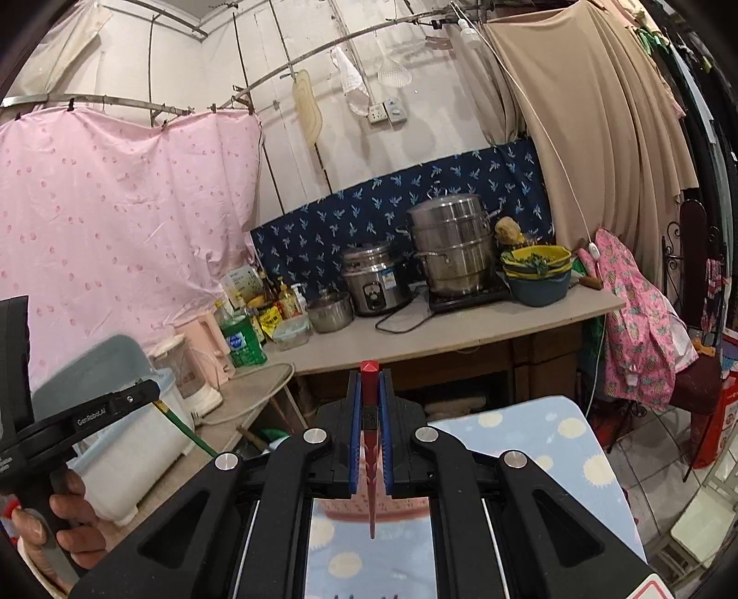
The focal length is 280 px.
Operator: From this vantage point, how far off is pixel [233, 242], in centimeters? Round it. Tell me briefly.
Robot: Pixel [233, 242] lies at roughly 124 centimeters from the camera.
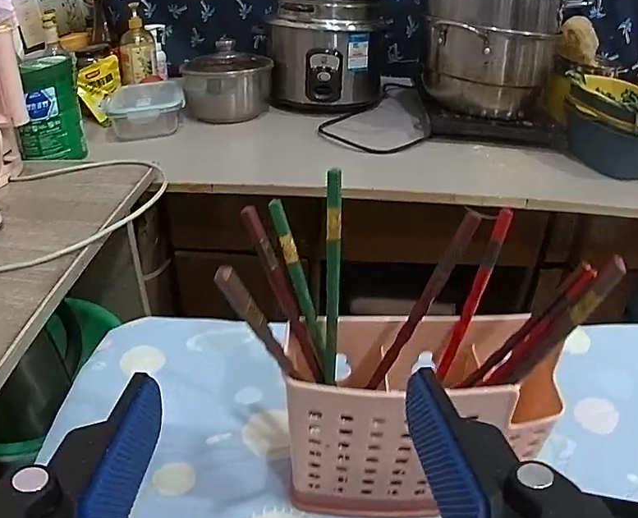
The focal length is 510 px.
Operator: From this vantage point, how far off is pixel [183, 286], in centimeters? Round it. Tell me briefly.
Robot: Pixel [183, 286] lies at roughly 99 centimeters from the camera.
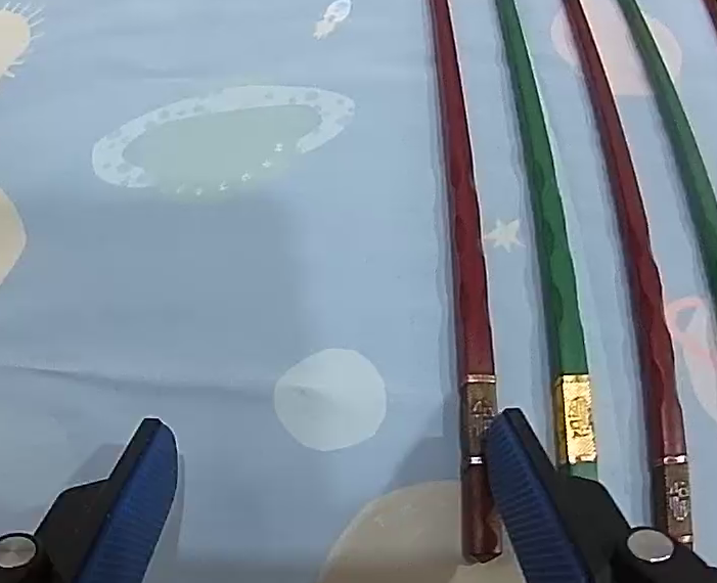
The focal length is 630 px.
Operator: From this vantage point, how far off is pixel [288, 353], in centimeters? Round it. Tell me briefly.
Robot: Pixel [288, 353] lies at roughly 14 centimeters from the camera.
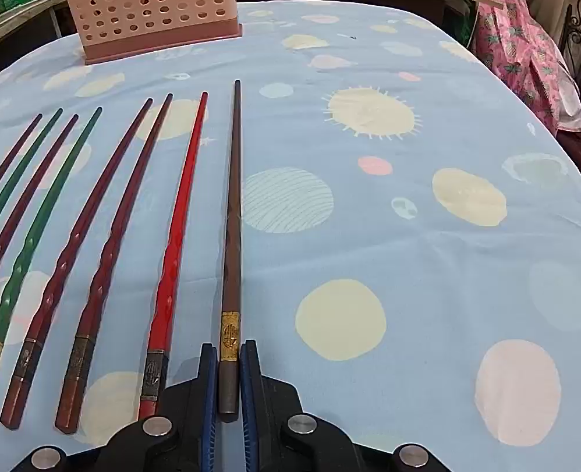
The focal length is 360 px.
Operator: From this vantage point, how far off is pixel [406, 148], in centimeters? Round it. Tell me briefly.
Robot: Pixel [406, 148] lies at roughly 21 centimeters from the camera.
